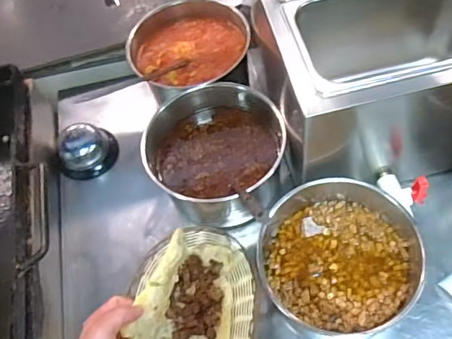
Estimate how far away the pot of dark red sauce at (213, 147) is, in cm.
65.1
